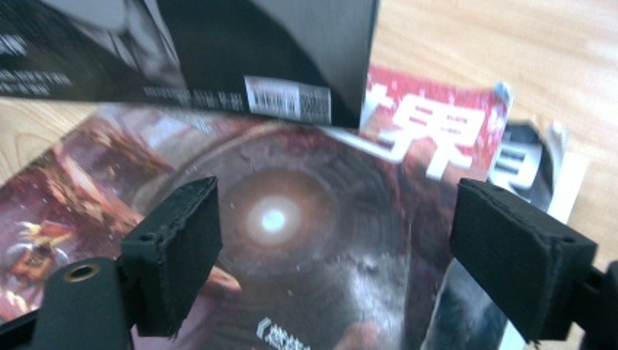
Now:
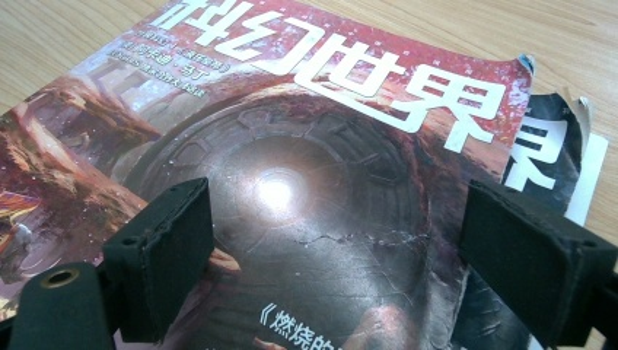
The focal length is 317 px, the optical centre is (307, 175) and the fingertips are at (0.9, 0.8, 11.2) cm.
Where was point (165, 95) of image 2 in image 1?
[177, 131]
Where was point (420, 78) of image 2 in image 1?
[406, 108]
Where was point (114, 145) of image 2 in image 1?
[134, 178]
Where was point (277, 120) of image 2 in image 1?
[275, 153]
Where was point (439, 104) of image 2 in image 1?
[423, 133]
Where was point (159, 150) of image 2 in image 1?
[172, 182]
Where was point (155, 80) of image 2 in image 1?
[169, 118]
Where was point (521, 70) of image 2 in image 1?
[498, 98]
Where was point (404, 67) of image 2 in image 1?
[392, 99]
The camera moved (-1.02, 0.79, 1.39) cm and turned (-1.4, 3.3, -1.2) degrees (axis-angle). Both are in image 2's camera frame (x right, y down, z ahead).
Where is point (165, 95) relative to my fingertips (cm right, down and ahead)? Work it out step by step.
Match in image 1: (177, 131)
Lens distortion: small
With the camera's turn undone = (177, 131) rotated by (1.4, -3.3, 1.2) degrees = (156, 119)
Parallax in y = 119 - 95 = 24 px
Pixels from centre = 119 - 175 = -56 px
Depth = (focal length * move down - pixels from centre * move ahead) / parallax = (317 * 0.79 - (-56) * 1.39) / 24 = (250.43 - (-77.84)) / 24 = 328.27 / 24 = 13.7 cm
Right of the camera = (x - centre x) * depth / focal length = (165 - 307) * 13.7 / 317 = -6.1 cm
Down from the camera = (y - centre y) * depth / focal length = (95 - 175) * 13.7 / 317 = -3.5 cm
From the fingertips = (right, down, depth) - fingertips = (-6.1, -3.5, 13.7) - (0.9, 0.8, 11.2) = (-7.0, -4.3, 2.5) cm
Would the fingertips close on that exact spot? no
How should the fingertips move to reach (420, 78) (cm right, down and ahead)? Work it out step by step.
Match in image 1: (406, 108)
Lens distortion: small
With the camera's turn undone = (406, 108) rotated by (1.4, -3.3, 1.2) degrees = (388, 103)
Parallax in x = 388 - 420 = -32 px
Pixels from centre = 388 - 307 = 81 px
Depth = (focal length * move right - pixels from centre * move ahead) / parallax = (317 * (-1.02) - 81 * 1.39) / (-32) = (-323.34 - 112.59) / (-32) = -435.93 / (-32) = 13.6 cm
Right of the camera = (x - centre x) * depth / focal length = (420 - 307) * 13.6 / 317 = 4.8 cm
Down from the camera = (y - centre y) * depth / focal length = (78 - 175) * 13.6 / 317 = -4.2 cm
From the fingertips = (right, down, depth) - fingertips = (4.8, -4.2, 13.6) - (0.9, 0.8, 11.2) = (3.9, -5.0, 2.4) cm
Would the fingertips close on that exact spot? no
